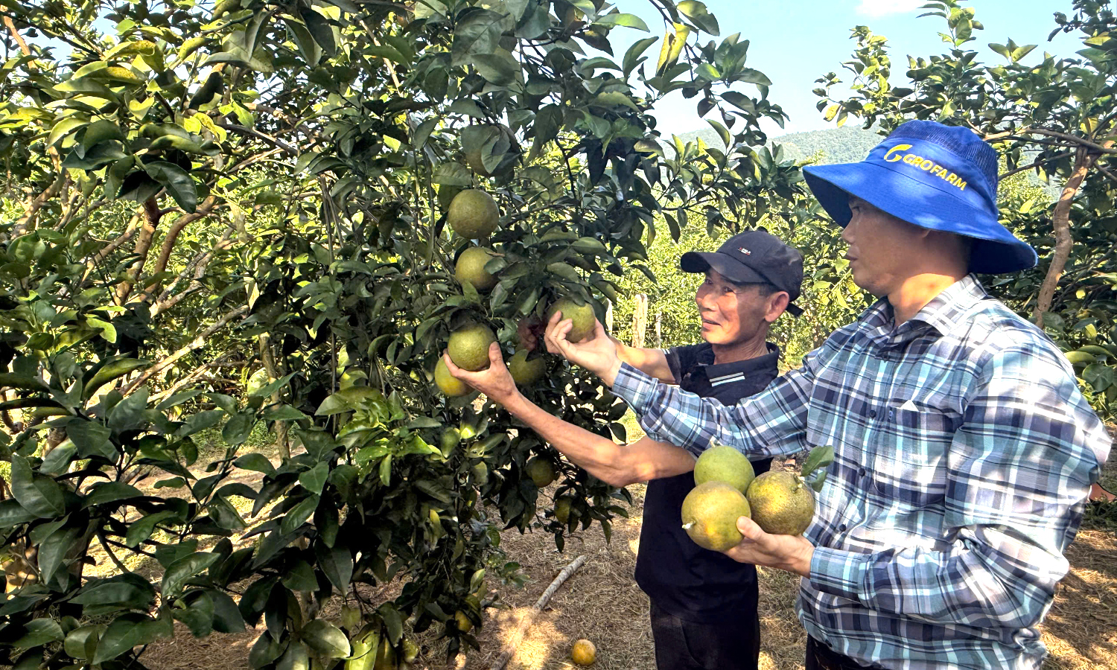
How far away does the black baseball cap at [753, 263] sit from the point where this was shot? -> It's about 1.717 metres away.
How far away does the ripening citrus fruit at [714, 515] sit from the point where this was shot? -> It's about 1.182 metres away.
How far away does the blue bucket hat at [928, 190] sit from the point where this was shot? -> It's about 1.251 metres away.
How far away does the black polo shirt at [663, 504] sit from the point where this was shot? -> It's about 1.769 metres away.
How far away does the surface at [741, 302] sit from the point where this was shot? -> It's about 1.721 metres away.
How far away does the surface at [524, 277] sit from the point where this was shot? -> It's about 1.372 metres away.
